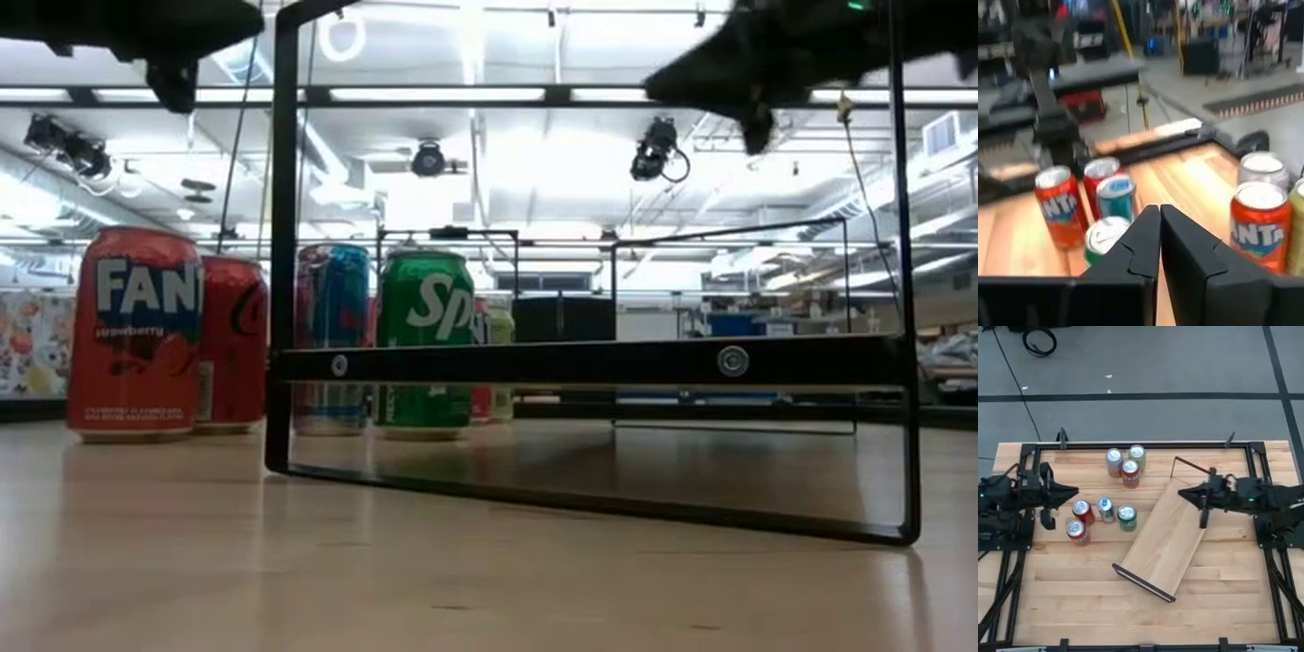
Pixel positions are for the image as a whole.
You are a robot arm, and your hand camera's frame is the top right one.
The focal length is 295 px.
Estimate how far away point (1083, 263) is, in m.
0.44
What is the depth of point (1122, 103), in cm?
351.8
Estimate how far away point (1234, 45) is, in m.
4.38
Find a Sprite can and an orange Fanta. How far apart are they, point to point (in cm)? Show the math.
Sprite can: pixel (1107, 237), depth ≈ 30.0 cm
Orange Fanta: pixel (1259, 237), depth ≈ 31.7 cm
Difference in the image plane ≈ 16.2 cm
Depth difference = 31.7 - 30.0 = 1.7 cm
Straight-line distance = sqrt(difference in the image plane^2 + depth difference^2) = sqrt(16.2^2 + 1.7^2) = 16.3 cm
